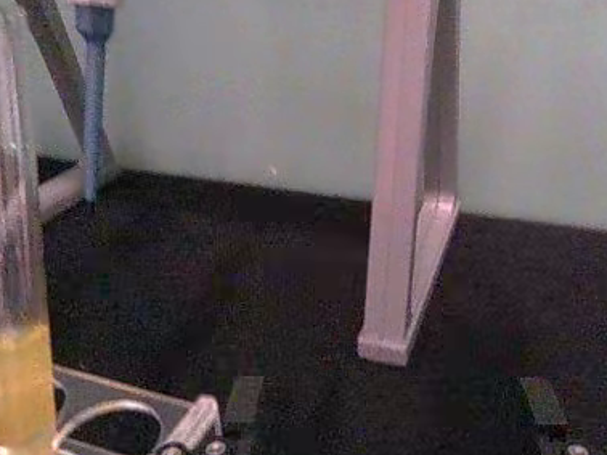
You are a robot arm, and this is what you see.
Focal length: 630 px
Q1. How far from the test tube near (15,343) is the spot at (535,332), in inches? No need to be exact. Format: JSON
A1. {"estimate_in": 10}

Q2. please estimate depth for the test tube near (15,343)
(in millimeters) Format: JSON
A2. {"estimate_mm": 199}

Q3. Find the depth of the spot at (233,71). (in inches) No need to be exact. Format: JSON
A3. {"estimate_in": 19}

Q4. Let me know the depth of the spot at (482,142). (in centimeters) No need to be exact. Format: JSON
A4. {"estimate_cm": 43}

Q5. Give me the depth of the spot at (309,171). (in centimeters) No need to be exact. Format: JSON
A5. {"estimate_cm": 50}

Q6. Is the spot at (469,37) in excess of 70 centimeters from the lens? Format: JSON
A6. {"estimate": false}

